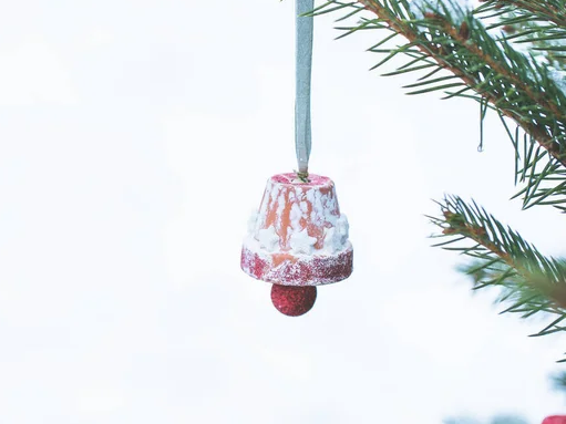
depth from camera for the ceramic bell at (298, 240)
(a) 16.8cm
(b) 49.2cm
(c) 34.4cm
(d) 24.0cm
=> (b) 49.2cm
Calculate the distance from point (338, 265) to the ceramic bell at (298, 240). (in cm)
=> 1.8cm
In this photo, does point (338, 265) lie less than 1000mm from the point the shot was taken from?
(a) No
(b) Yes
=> (b) Yes
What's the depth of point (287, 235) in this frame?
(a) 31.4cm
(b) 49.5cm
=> (b) 49.5cm
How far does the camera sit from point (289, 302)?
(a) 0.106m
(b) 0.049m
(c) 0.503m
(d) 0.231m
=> (c) 0.503m
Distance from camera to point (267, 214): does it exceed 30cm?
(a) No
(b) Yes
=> (b) Yes
